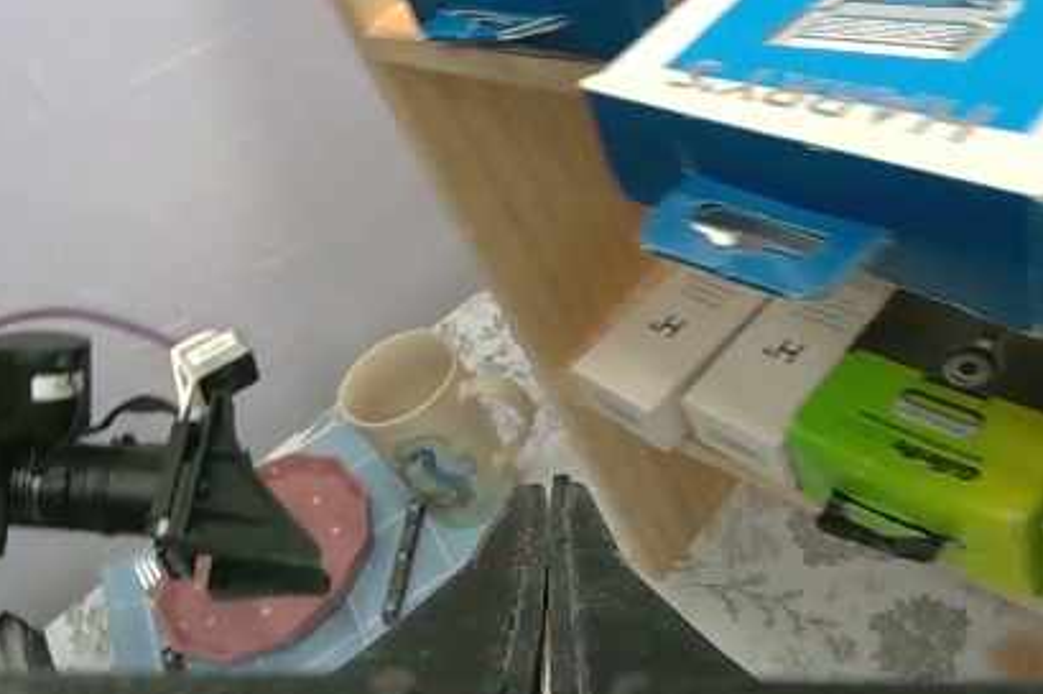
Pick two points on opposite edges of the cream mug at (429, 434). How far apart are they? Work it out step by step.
Physical size: about 9.2 cm
Edge pixels: (396, 468), (486, 378)
Size in pixels = sqrt((486 - 396)^2 + (468 - 378)^2) = 127 px
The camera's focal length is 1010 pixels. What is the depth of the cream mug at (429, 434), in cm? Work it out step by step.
Distance from the camera = focal length * physical size / size in pixels = 1010 * 9.2 / 127 = 73.2 cm
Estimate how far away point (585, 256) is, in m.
0.54
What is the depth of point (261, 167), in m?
0.85
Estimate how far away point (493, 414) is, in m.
0.82
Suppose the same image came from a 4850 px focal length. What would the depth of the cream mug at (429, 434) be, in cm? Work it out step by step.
Distance from the camera = focal length * physical size / size in pixels = 4850 * 9.2 / 127 = 351.3 cm
